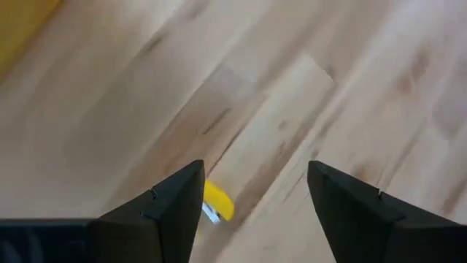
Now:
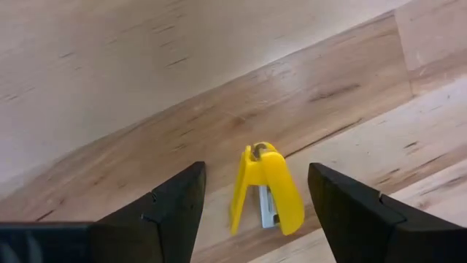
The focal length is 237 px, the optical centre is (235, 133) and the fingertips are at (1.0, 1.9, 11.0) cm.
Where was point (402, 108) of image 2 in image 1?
[259, 111]
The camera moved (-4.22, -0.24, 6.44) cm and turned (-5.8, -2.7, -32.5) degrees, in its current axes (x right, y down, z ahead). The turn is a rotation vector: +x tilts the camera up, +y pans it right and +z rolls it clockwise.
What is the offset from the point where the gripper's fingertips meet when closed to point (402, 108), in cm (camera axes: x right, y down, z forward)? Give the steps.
In image 1: (259, 111)
Lens distortion: small
With the camera's turn undone = (259, 111) rotated by (5.8, 2.7, 32.5) degrees = (285, 107)
Disparity in x = 285 - 402 = -117 px
Pixels from centre = 285 - 235 = 50 px
Depth = (focal length · move right - pixels from centre · move ahead) / disparity = (237 · (-4.22) - 50 · 6.44) / (-117) = (-1000.14 - 322) / (-117) = -1322.14 / (-117) = 11.3 cm
Right of the camera = (x - centre x) · depth / focal length = (402 - 235) · 11.3 / 237 = 8.0 cm
Down from the camera = (y - centre y) · depth / focal length = (108 - 133) · 11.3 / 237 = -1.2 cm
Offset = (right, down, depth) - fingertips = (8.0, -1.2, 11.3) - (1.0, 1.9, 11.0) = (7.0, -3.1, 0.3) cm
If I closed now, would that point be between the fingertips? no
